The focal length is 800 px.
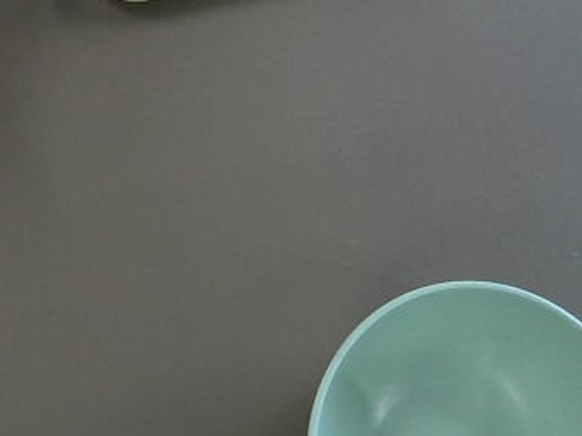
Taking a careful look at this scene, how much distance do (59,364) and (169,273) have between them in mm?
64

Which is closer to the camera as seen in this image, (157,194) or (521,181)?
(157,194)

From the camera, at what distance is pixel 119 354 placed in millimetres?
353

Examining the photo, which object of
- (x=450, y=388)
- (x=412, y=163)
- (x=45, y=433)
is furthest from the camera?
(x=412, y=163)

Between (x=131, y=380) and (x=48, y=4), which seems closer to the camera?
(x=131, y=380)

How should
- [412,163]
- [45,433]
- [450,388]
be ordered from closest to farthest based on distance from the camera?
1. [45,433]
2. [450,388]
3. [412,163]

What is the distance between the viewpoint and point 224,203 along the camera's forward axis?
14.86 inches

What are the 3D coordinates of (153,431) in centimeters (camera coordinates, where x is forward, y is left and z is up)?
(34.8, 6.0, -9.4)

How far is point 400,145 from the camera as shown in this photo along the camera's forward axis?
0.399 m

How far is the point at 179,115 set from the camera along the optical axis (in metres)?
0.384

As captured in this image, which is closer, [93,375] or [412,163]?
[93,375]

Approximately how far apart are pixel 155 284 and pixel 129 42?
0.122m

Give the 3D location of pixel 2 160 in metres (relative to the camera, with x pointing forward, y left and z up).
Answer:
(0.365, 0.136, 0.027)

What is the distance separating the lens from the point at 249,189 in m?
0.381

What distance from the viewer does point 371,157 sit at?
0.395 meters

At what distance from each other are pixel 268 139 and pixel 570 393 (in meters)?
0.173

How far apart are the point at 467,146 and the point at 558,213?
5.4cm

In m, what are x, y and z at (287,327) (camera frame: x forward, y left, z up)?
(0.369, 0.002, -0.050)

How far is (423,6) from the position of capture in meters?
0.418

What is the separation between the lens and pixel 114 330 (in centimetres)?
35.6

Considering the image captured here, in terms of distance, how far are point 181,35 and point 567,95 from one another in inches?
7.75

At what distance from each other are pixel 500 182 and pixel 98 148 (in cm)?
19.6

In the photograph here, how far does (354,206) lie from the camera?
1.272 feet
